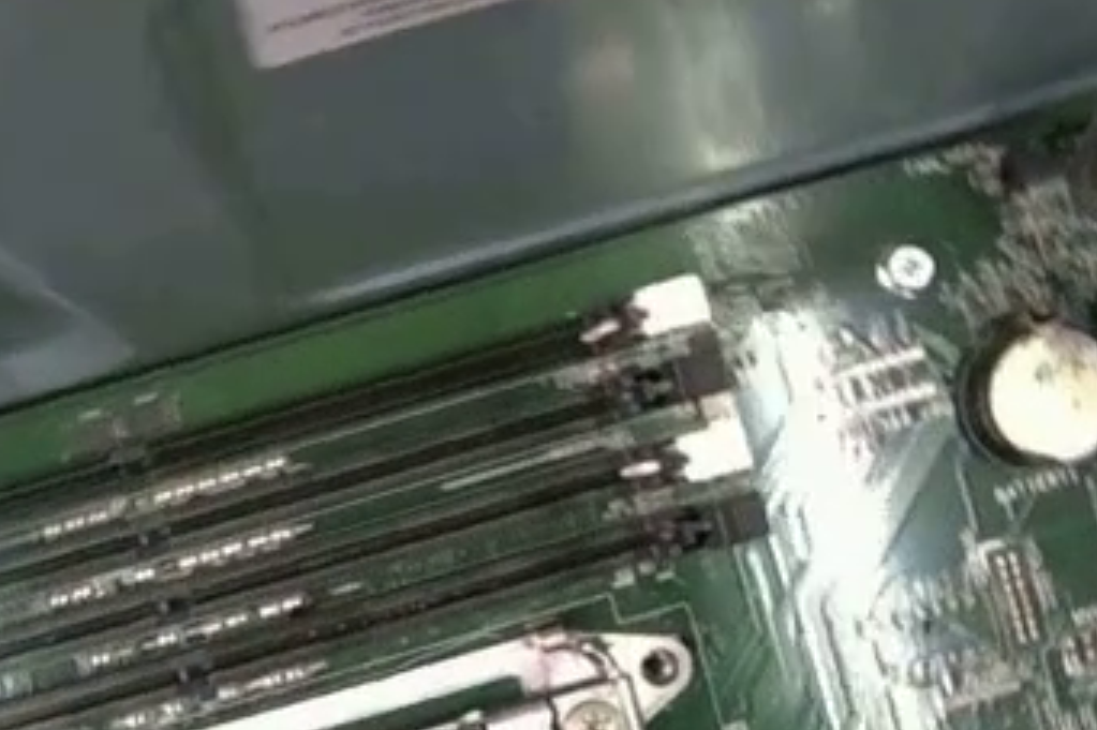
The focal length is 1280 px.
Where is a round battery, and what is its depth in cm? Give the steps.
Location: (1043, 387)
Edge pixels: (1039, 316), (1039, 464)
Size in pixels = 464 − 316 = 148 px
Actual size ≈ 2.1 cm
Depth = focal length × actual size ÷ size in pixels = 1280 × 2.1 ÷ 148 = 18.2 cm
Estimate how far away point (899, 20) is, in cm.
12.2
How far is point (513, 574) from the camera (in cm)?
18.7
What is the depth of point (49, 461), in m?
0.187
